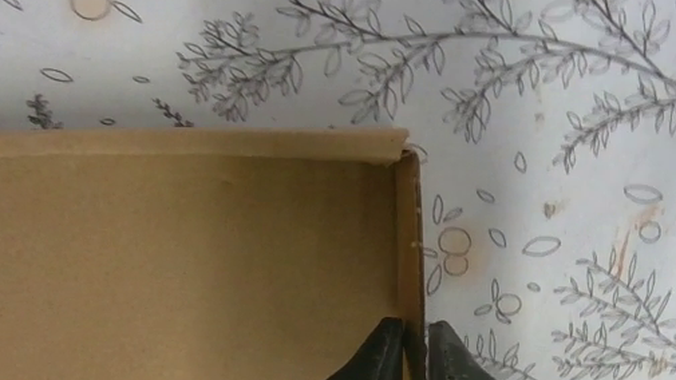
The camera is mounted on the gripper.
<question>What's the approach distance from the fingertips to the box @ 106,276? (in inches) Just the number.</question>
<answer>0.4</answer>
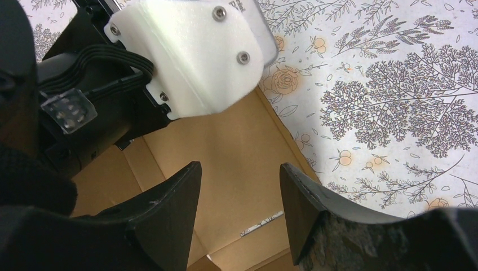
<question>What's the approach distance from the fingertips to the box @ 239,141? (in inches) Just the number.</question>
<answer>3.1</answer>
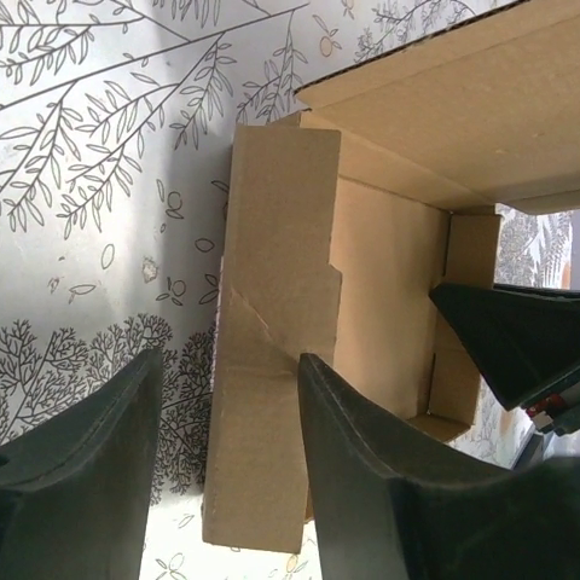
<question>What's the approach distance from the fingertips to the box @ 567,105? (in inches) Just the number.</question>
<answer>2.4</answer>
